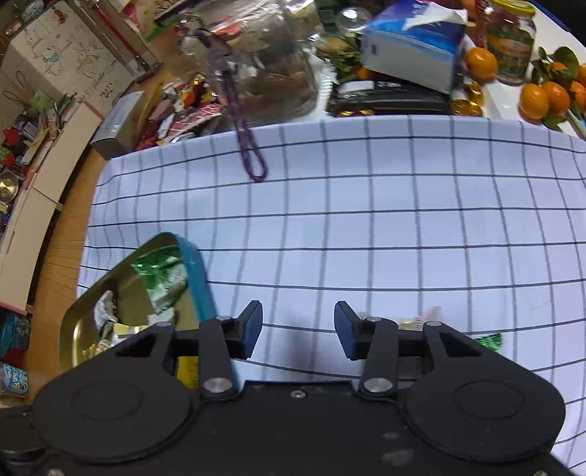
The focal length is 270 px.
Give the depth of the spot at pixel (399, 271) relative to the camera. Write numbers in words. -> two hundred ten millimetres
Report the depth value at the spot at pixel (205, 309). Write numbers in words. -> two hundred thirty-four millimetres
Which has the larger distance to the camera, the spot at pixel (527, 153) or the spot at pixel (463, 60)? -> the spot at pixel (463, 60)
